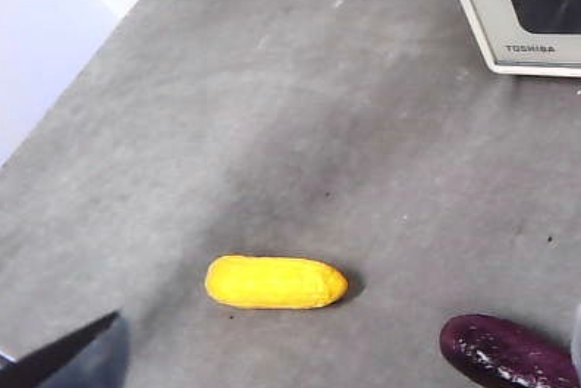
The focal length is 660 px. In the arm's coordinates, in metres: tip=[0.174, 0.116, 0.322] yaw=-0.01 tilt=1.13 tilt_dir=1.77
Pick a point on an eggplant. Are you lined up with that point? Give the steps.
Eggplant: at (515, 365)
Where the gripper would land if lowered vertically: below the image
Offset right in the image ≈ -0.008 m
Offset up in the image ≈ 0.124 m
Image right, in the arm's axes = (cos(yaw), sin(yaw)) = (cos(-0.01), sin(-0.01)) = (1.000, -0.010)
Image up, in the arm's axes = (-sin(yaw), cos(yaw)) = (0.010, 1.000)
Move = offset right × image right + offset up × image up = -0.008 × (1.000, -0.010) + 0.124 × (0.010, 1.000) = (-0.007, 0.124) m
Goal = tip + move = (0.174, 0.116) + (-0.007, 0.124) = (0.167, 0.240) m
Distance to move = √((-0.007)² + 0.124²) = 0.124 m
Lined up (within 0.02 m)? 0.124 ≥ 0.02, so no
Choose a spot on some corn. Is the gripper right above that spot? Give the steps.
Corn: at (276, 284)
Where the gripper would land if lowered vertically: below the image
Offset right in the image ≈ -0.184 m
Offset up in the image ≈ 0.225 m
Image right, in the arm's axes = (cos(yaw), sin(yaw)) = (cos(-0.01), sin(-0.01)) = (1.000, -0.010)
Image up, in the arm's axes = (-sin(yaw), cos(yaw)) = (0.010, 1.000)
Move = offset right × image right + offset up × image up = -0.184 × (1.000, -0.010) + 0.225 × (0.010, 1.000) = (-0.182, 0.227) m
Goal = tip + move = (0.174, 0.116) + (-0.182, 0.227) = (-0.008, 0.343) m
Distance to move = √((-0.182)² + 0.227²) = 0.291 m
Lined up (within 0.02 m)? 0.291 ≥ 0.02, so no
